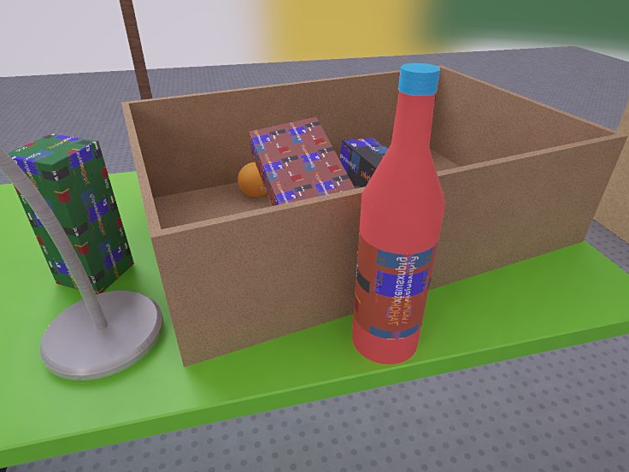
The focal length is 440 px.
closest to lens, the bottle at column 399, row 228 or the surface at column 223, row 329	bottle at column 399, row 228
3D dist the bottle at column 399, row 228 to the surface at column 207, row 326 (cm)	22.4
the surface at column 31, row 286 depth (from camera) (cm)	58.5
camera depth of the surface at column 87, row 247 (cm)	53.6
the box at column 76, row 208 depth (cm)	50.9
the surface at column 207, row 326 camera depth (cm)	45.9
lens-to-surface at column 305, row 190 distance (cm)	54.2
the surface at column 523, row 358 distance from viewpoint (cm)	144.7
